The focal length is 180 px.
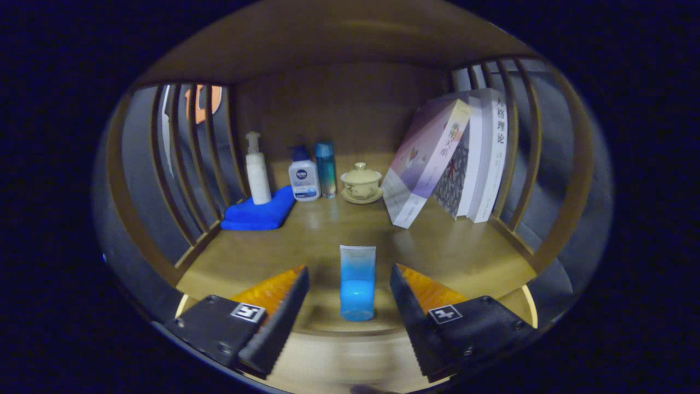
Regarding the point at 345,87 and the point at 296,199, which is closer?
the point at 345,87

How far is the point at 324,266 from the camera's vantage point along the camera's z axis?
0.705 feet

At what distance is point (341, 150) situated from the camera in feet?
1.23

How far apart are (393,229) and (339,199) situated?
6.26 inches

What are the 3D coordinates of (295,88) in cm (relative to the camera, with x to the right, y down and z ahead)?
(-12.9, -28.7, 29.3)

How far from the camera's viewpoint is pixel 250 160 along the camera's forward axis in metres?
0.33

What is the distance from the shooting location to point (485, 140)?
0.669 ft

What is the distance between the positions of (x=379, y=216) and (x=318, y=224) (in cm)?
10.9

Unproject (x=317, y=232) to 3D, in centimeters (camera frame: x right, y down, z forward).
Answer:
(-6.1, 5.3, 28.3)

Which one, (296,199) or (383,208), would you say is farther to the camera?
(296,199)

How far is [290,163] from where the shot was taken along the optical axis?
38.4 centimetres

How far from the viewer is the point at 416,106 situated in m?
0.32

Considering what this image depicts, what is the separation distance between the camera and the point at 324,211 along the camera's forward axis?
1.146ft

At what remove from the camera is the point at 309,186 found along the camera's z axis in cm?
37.1

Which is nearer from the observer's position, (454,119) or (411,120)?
(454,119)

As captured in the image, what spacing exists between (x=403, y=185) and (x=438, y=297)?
22.4cm

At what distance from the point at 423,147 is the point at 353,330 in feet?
0.95
